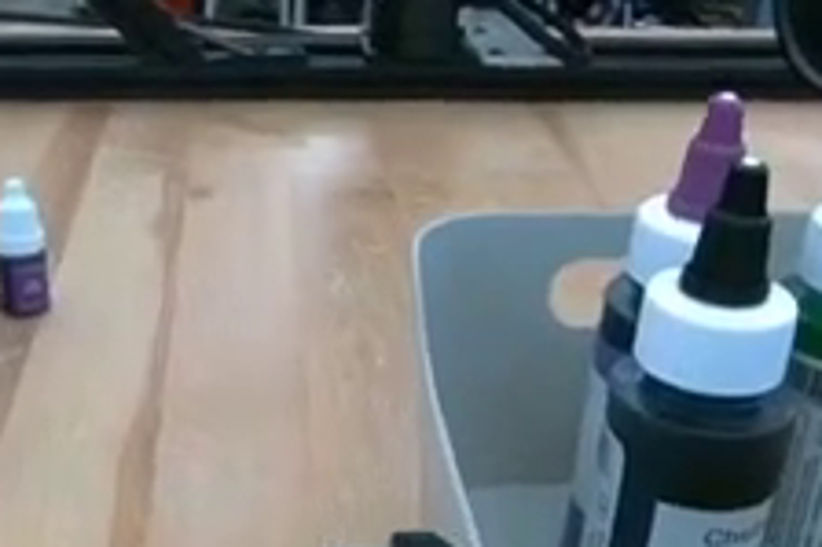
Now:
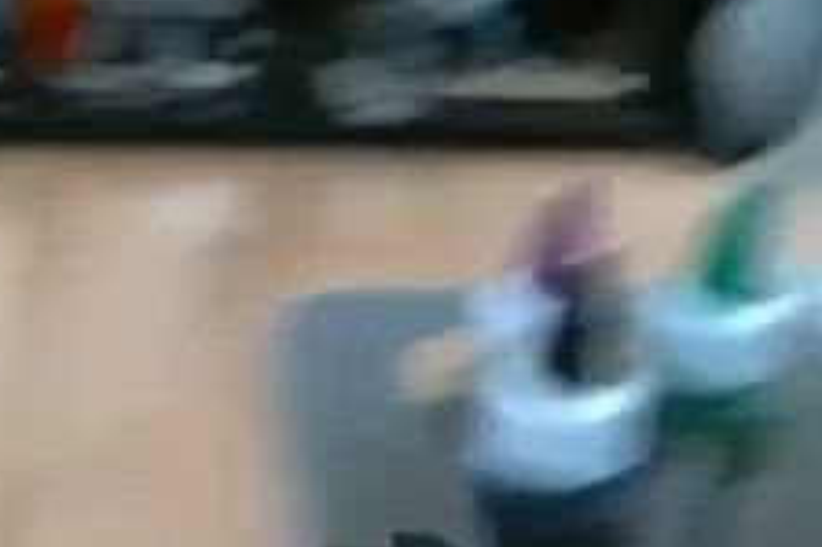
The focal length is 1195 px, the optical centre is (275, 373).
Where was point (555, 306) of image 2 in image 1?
[692, 229]
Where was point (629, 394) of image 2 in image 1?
[769, 315]
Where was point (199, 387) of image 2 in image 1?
[328, 326]
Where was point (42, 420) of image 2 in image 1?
[174, 356]
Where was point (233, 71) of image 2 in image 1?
[357, 25]
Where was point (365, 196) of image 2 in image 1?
[492, 142]
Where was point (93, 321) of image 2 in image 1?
[222, 263]
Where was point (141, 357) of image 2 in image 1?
[270, 298]
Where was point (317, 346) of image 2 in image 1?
[450, 275]
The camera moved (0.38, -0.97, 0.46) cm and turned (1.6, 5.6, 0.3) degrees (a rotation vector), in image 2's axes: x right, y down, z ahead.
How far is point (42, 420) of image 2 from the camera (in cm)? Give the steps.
In image 1: (174, 356)
Lens distortion: small
Corrected for the turn = (174, 356) rotated by (-1.6, -5.6, -0.3) degrees = (55, 390)
Shift in y = 390 - 420 = -30 px
Pixels from centre = 390 - 373 = 17 px
Depth = (focal length · move down - pixels from centre · move ahead) / shift = (1195 · (-0.97) - 17 · 0.46) / (-30) = (-1159.15 - 7.82) / (-30) = -1166.97 / (-30) = 38.9 cm
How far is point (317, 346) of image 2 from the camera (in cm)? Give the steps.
In image 1: (450, 275)
Lens distortion: small
Corrected for the turn = (450, 275) rotated by (-1.6, -5.6, -0.3) degrees = (331, 309)
Shift in y = 309 - 346 = -37 px
Pixels from centre = 309 - 373 = -64 px
Depth = (focal length · move down - pixels from centre · move ahead) / shift = (1195 · (-0.97) - (-64) · 0.46) / (-37) = (-1159.15 - (-29.44)) / (-37) = -1129.71 / (-37) = 30.5 cm
